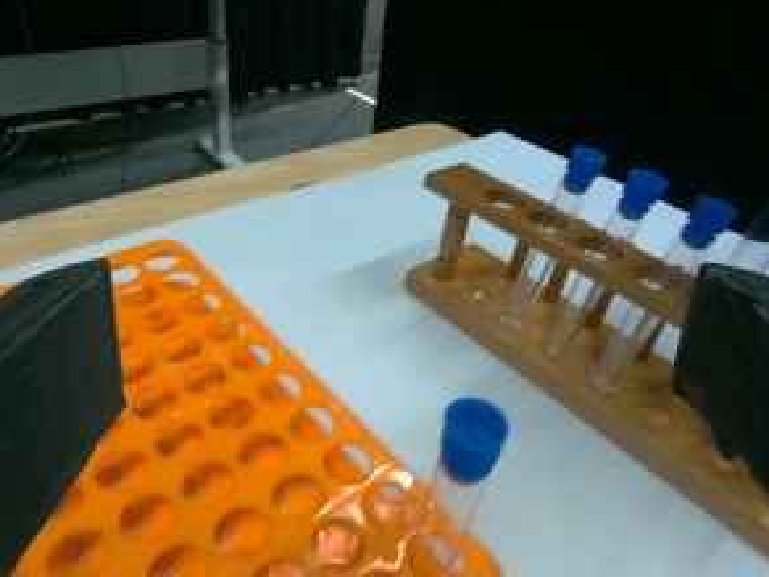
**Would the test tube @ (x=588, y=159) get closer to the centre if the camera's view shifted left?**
No.

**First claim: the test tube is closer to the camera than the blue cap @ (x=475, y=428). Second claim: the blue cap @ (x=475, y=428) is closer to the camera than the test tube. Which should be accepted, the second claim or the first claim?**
The second claim.

